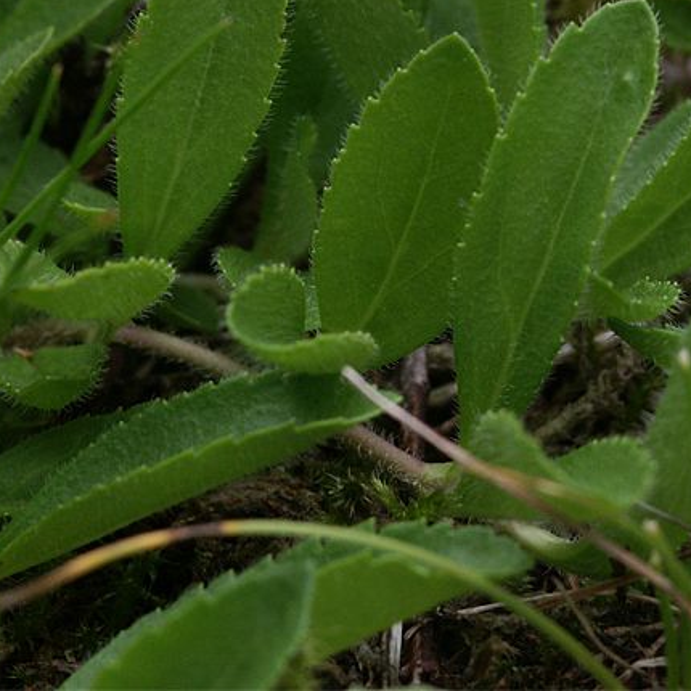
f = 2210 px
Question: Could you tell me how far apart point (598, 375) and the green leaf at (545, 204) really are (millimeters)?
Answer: 26

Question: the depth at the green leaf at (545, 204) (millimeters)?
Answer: 144

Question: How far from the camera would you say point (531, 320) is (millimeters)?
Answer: 146

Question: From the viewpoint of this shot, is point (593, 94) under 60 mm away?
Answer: no

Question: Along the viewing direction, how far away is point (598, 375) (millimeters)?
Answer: 166

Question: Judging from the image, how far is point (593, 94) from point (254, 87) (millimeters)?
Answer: 23

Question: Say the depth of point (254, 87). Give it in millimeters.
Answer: 150

